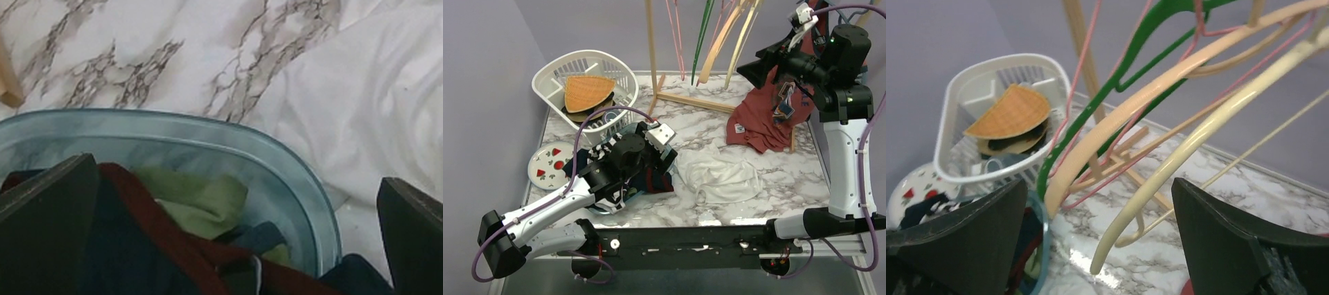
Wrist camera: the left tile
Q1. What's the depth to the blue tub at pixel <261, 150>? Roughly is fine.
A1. approximately 0.29 m

